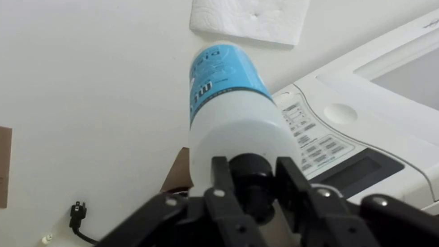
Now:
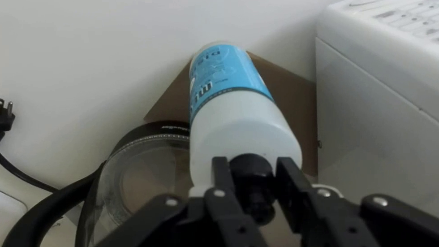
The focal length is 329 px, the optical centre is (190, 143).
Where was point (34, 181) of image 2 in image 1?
hidden
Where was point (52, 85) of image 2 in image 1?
[105, 186]
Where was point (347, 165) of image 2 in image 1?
hidden
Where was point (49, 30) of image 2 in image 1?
[100, 159]
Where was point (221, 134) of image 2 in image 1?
moved
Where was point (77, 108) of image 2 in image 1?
[121, 195]
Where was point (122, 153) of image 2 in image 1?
hidden
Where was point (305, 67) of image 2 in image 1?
hidden
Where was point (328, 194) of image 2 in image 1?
on the gripper
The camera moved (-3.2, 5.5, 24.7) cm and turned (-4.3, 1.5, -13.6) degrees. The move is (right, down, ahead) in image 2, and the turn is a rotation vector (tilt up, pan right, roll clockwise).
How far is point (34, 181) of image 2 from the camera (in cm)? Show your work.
Same point in image 1: hidden, so can't triangulate
Estimated depth ≈ 40.8 cm
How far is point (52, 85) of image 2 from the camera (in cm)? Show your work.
Same point in image 1: (105, 186)
Lens distortion: small
With the camera's turn undone = (105, 186) rotated by (4.3, -1.5, 13.6) degrees = (91, 139)
Shift in y = 139 − 85 = 54 px
Pixels from centre = 139 − 143 = -4 px
Depth = (focal length × move down − pixels from centre × move ahead) ÷ shift = (329 × 5.5 − (-4) × 24.7) ÷ 54 = (1809.5 − (-98.8)) ÷ 54 = 1908.3 ÷ 54 = 35.3 cm
